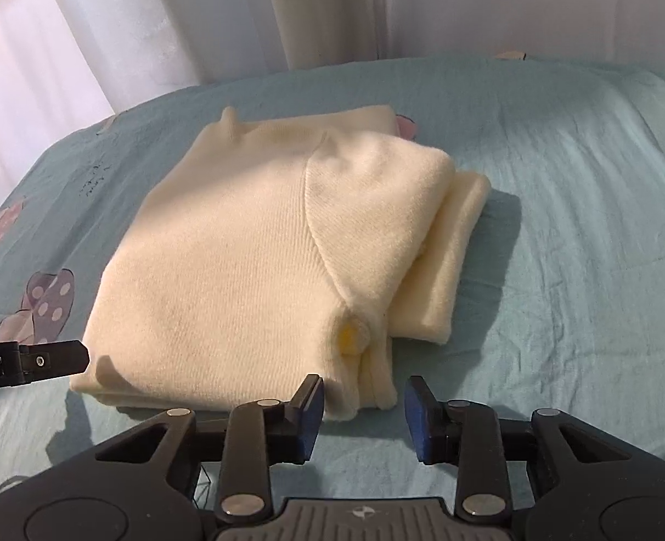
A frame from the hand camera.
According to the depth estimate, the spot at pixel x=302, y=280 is 207 mm from the camera.
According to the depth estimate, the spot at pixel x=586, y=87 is 339 mm from the camera.
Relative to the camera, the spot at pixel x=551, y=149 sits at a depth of 292 mm.
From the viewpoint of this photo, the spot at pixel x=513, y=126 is 322 mm away.
